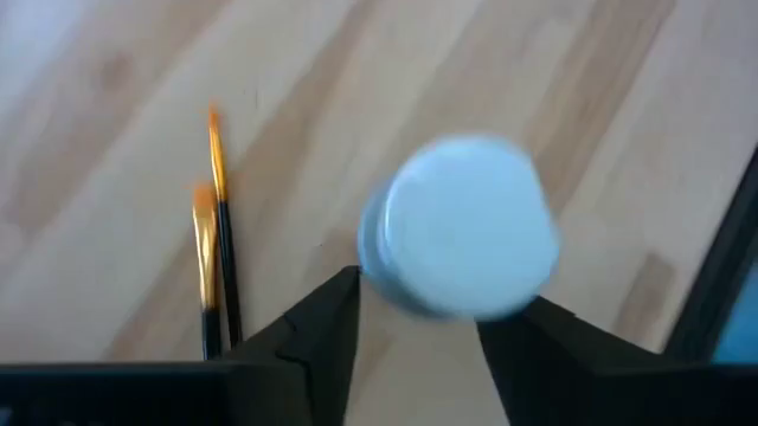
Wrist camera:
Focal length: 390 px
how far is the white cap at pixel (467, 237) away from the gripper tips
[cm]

roughly 4.7 cm

